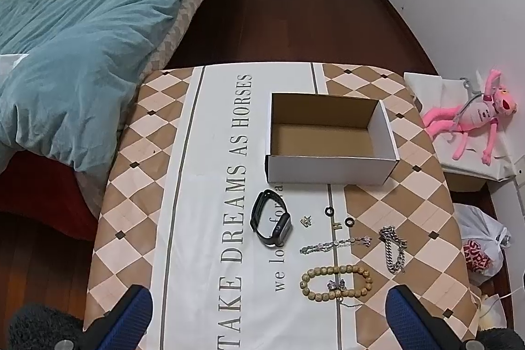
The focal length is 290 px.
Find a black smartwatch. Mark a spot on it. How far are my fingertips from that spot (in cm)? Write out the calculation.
Where the fingertips would meet: pixel (266, 278), depth ≈ 13.1 cm
Black smartwatch: pixel (281, 231), depth ≈ 35.4 cm
Ahead = object depth − fingertip depth = 35.4 − 13.1 = 22.3 cm
Right of the fingertips ≈ 1.9 cm
Down from the fingertips ≈ -0.1 cm
Distance = √(ahead² + right² + down²) = √(22.3² + 1.9² + (-0.1)²) = 22.4 cm
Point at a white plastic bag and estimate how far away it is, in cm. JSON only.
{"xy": [485, 237], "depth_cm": 65.1}
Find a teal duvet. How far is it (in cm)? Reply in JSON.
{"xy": [88, 13], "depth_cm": 52.8}
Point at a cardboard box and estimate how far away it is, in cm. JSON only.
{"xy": [323, 138], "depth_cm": 45.2}
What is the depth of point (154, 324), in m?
0.327
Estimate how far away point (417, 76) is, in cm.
88.3
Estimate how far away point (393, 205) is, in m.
0.401
